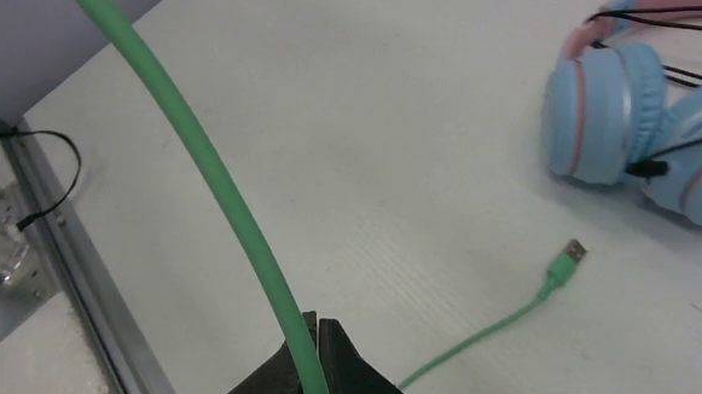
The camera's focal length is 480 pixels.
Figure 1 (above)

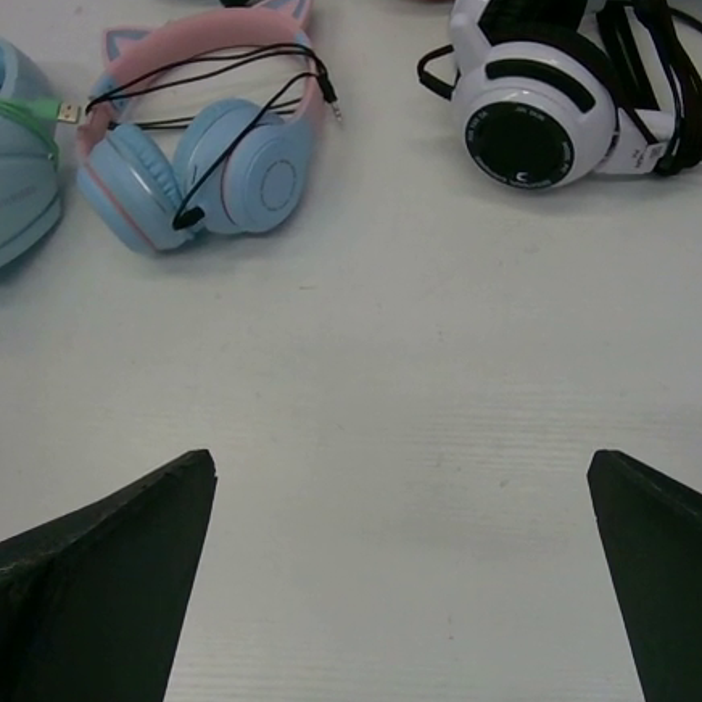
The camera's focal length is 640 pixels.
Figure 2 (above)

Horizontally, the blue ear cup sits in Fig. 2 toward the left.
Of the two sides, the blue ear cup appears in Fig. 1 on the right.
